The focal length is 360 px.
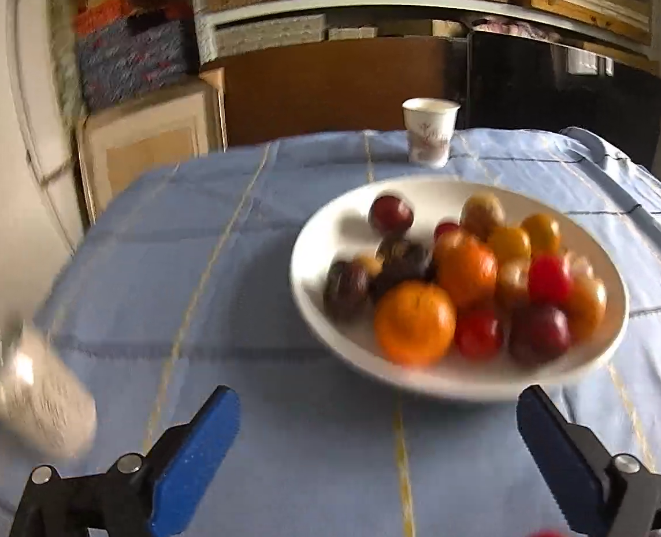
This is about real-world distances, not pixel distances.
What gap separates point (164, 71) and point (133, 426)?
4.597ft

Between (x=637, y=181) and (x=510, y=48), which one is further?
(x=510, y=48)

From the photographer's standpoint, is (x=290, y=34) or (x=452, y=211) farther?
(x=290, y=34)

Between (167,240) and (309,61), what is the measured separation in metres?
1.00

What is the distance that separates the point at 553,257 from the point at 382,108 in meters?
1.15

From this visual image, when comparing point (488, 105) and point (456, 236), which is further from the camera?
point (488, 105)

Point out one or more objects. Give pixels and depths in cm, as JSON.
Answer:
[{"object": "blue checked cloth", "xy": [280, 490], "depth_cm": 16.2}, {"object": "white fruit bowl", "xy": [326, 310], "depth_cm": 22.8}, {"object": "paper cup", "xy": [429, 131], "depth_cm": 42.4}]

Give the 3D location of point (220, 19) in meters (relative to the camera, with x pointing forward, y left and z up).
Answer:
(1.004, 0.424, 0.889)

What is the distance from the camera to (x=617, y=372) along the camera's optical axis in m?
0.18

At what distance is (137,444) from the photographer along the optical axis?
0.19 metres

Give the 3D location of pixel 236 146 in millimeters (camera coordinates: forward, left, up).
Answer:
(1239, 359, 453)

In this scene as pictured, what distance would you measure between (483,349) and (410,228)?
14.7cm

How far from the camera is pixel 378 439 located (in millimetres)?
180

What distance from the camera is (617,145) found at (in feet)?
3.50

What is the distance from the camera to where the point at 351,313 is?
0.22 metres

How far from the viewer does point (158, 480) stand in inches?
2.50

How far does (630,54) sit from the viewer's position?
2.987 ft

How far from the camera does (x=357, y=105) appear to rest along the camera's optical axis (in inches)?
46.37
